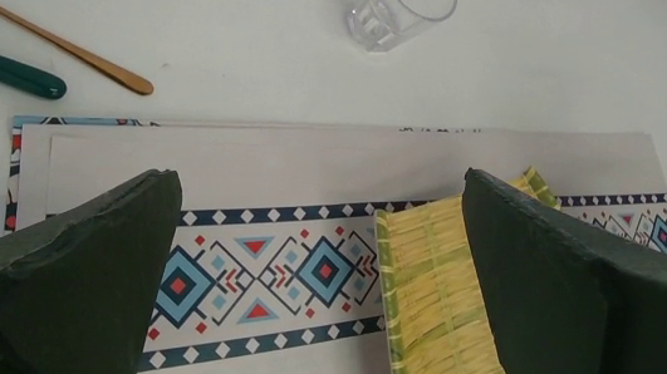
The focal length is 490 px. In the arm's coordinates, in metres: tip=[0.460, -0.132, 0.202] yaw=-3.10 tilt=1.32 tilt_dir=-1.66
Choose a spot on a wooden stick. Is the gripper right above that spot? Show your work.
Wooden stick: at (133, 82)
Where the gripper would land: (189, 256)
Offset right in the image ≈ -0.049 m
Offset up in the image ≈ 0.104 m
Image right, in the arm's axes = (cos(yaw), sin(yaw)) = (cos(-3.10), sin(-3.10)) = (-0.999, -0.042)
Image up, in the arm's axes = (-sin(yaw), cos(yaw)) = (0.042, -0.999)
Move = offset right × image right + offset up × image up = -0.049 × (-0.999, -0.042) + 0.104 × (0.042, -0.999) = (0.053, -0.102) m
Target = tip + move = (0.460, -0.132) + (0.053, -0.102) = (0.513, -0.234) m
Length of the move = √(0.053² + (-0.102)²) = 0.115 m
Lined up (within 0.02 m)? 0.115 ≥ 0.02, so no
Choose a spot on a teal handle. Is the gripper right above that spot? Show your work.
Teal handle: at (13, 73)
Where the gripper would land: (189, 256)
Offset right in the image ≈ -0.114 m
Offset up in the image ≈ 0.092 m
Image right, in the arm's axes = (cos(yaw), sin(yaw)) = (cos(-3.10), sin(-3.10)) = (-0.999, -0.042)
Image up, in the arm's axes = (-sin(yaw), cos(yaw)) = (0.042, -0.999)
Move = offset right × image right + offset up × image up = -0.114 × (-0.999, -0.042) + 0.092 × (0.042, -0.999) = (0.118, -0.087) m
Target = tip + move = (0.460, -0.132) + (0.118, -0.087) = (0.578, -0.219) m
Length of the move = √(0.118² + (-0.087)²) = 0.147 m
Lined up (within 0.02 m)? 0.147 ≥ 0.02, so no
